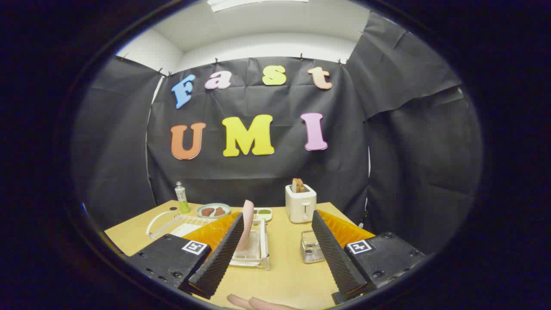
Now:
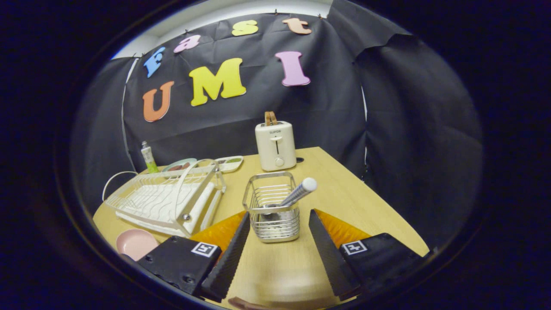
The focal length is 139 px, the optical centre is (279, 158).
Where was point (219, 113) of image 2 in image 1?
[249, 168]
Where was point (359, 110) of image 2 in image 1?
[364, 168]
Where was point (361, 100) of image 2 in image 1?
[367, 158]
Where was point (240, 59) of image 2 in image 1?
[270, 117]
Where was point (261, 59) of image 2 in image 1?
[288, 118]
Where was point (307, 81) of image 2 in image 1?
[325, 146]
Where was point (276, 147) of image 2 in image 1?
[304, 208]
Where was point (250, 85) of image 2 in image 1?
[277, 145]
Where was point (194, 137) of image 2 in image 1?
[224, 184]
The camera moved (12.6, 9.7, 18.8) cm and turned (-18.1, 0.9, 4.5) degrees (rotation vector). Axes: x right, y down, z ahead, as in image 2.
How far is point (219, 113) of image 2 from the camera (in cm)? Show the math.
In image 1: (249, 168)
Lens distortion: too large to triangulate
Depth by eye: about 70.1 cm
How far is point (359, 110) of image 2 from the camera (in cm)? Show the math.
In image 1: (364, 168)
Lens distortion: too large to triangulate
Depth by eye: about 71.2 cm
